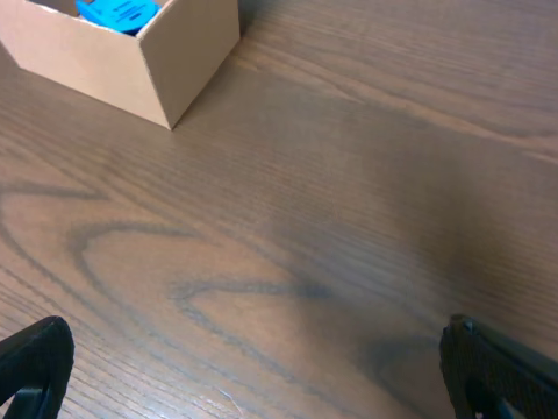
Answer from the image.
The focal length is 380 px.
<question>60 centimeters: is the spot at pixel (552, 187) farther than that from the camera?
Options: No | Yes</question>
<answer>No</answer>
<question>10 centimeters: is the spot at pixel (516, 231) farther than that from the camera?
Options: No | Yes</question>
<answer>Yes</answer>
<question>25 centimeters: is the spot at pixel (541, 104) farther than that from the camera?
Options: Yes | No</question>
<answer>Yes</answer>
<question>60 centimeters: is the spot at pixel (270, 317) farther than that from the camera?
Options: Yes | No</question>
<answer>No</answer>
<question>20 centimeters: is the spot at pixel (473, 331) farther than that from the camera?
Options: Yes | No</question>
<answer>No</answer>
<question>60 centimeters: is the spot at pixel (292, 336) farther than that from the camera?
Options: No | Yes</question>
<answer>No</answer>
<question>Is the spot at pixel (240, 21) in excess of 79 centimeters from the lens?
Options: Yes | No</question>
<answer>No</answer>
